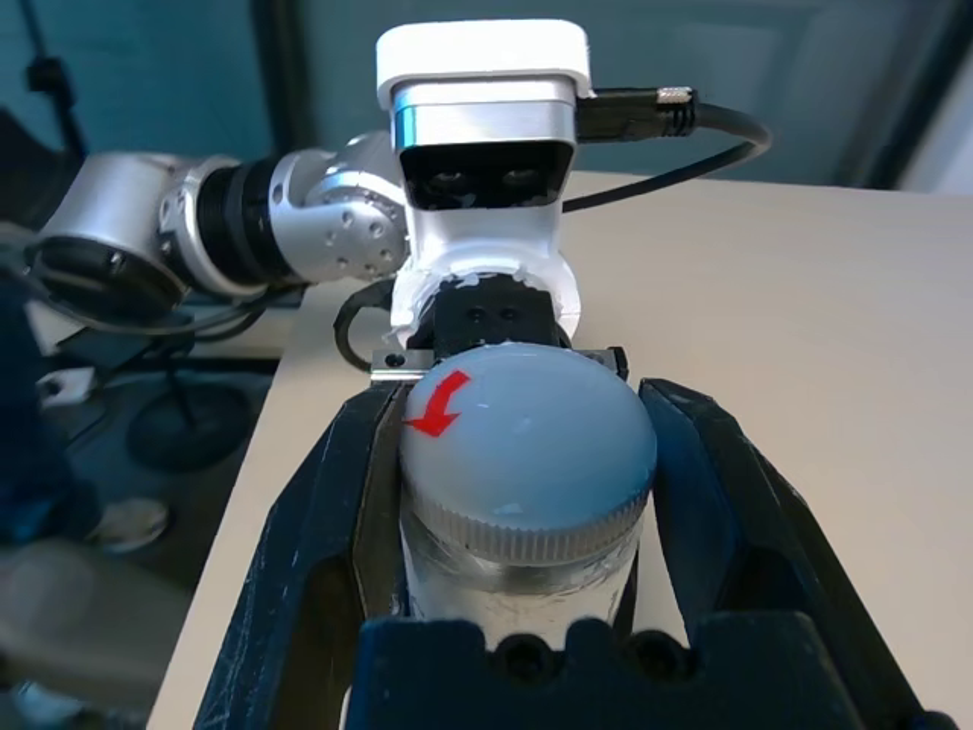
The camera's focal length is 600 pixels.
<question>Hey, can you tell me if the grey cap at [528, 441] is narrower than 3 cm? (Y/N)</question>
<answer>N</answer>
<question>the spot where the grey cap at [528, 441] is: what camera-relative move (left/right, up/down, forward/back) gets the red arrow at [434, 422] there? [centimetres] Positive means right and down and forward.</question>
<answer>[1.8, 0.3, -0.5]</answer>
